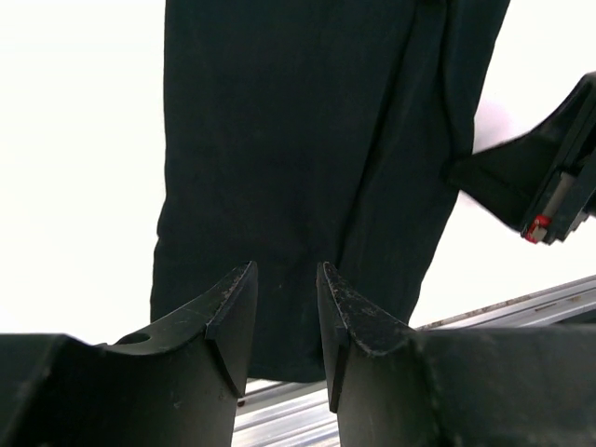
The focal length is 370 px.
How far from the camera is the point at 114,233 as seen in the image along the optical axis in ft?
0.787

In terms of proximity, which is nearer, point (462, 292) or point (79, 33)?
point (79, 33)

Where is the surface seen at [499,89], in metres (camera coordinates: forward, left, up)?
(0.285, -0.157, 0.110)

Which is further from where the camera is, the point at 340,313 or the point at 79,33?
the point at 79,33

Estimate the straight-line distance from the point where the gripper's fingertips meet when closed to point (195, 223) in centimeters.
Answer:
12.3

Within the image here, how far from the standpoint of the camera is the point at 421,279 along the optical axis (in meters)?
0.324

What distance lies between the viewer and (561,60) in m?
0.292

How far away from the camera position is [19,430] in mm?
29

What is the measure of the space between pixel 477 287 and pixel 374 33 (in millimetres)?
252

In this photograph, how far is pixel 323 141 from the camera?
254 millimetres

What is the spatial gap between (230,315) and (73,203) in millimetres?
188

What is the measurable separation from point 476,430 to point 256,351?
28.7 cm

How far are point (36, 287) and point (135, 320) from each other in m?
0.066

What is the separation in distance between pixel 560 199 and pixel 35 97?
0.309m

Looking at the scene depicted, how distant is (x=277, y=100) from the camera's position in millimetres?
236

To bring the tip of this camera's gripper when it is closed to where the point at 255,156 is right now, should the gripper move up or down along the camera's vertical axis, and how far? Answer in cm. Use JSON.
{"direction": "up", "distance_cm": 6.5}

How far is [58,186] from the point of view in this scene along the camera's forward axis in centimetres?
22.1

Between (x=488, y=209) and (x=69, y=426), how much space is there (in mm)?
281

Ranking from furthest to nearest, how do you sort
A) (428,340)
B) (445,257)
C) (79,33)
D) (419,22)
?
1. (445,257)
2. (419,22)
3. (79,33)
4. (428,340)

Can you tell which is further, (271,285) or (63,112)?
(271,285)

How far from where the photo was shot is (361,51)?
0.238 m

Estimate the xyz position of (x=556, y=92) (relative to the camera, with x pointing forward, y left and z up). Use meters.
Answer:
(0.302, -0.215, 0.114)

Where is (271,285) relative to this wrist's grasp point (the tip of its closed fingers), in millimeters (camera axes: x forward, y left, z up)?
(131, 17, -27)

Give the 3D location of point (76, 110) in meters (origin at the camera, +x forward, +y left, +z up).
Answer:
(0.210, 0.131, 0.069)

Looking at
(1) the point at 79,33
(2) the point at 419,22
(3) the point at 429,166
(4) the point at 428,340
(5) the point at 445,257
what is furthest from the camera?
(5) the point at 445,257

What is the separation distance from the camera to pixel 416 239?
11.92 inches

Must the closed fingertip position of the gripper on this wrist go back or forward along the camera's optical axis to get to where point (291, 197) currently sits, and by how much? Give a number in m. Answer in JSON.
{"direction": "forward", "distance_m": 0.113}
